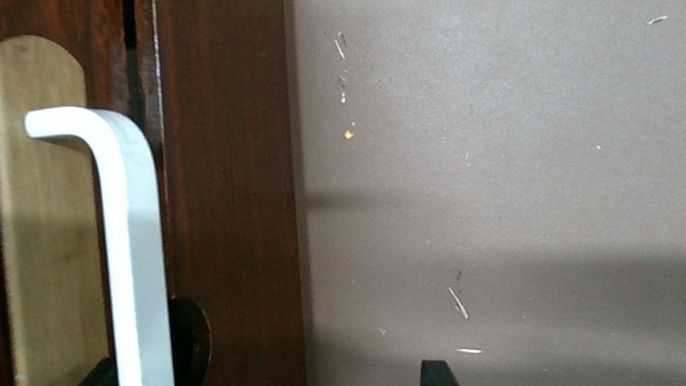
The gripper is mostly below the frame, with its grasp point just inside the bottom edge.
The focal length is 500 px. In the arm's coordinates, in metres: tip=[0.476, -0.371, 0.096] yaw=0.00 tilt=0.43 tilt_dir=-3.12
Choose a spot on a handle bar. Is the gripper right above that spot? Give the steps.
Handle bar: pixel (135, 280)
Where the gripper would land: (371, 282)
Offset right in the picture ≈ -0.012 m
Offset up in the picture ≈ 0.043 m
Picture right, in the arm's axes = (cos(yaw), sin(yaw)) = (cos(0.00), sin(0.00)) = (1.000, 0.000)
Picture up, in the arm's axes = (-sin(yaw), cos(yaw)) = (0.000, 1.000)
Move = offset right · picture right + offset up · picture up = -0.012 · (1.000, 0.000) + 0.043 · (0.000, 1.000) = (-0.012, 0.043) m
Goal = tip + move = (0.476, -0.371) + (-0.012, 0.043) = (0.464, -0.328) m
Distance to move = √((-0.012)² + 0.043²) = 0.045 m
Lined up (within 0.02 m)? 0.045 ≥ 0.02, so no
